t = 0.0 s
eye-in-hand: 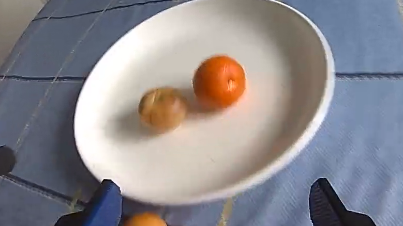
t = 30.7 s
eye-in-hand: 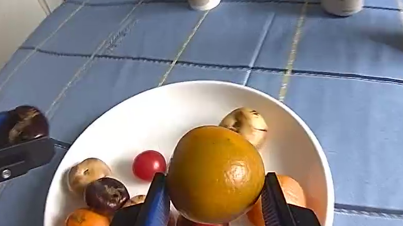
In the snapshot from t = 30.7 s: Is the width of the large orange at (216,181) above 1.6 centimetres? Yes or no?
Yes

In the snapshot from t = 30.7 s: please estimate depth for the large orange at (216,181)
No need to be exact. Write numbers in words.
Eleven centimetres

